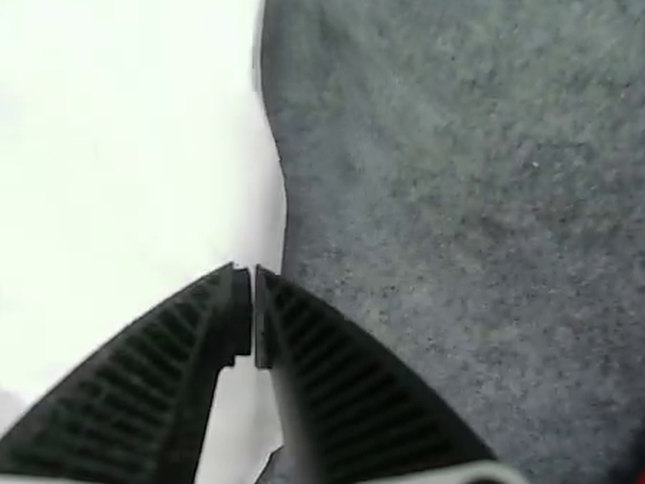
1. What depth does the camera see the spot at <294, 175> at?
The spot at <294, 175> sits about 16.7 centimeters away.
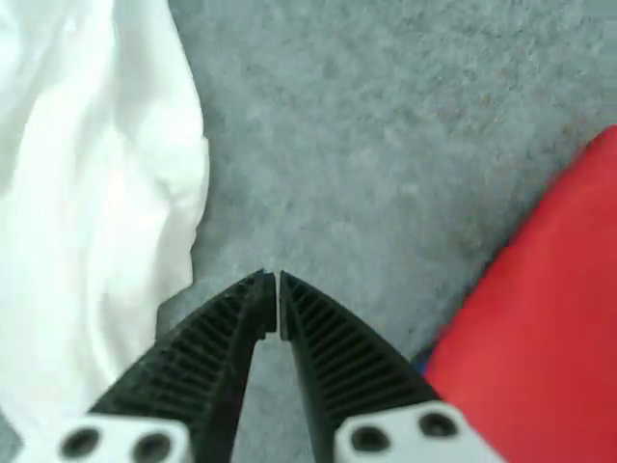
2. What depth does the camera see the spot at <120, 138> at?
The spot at <120, 138> sits about 18.8 centimeters away.
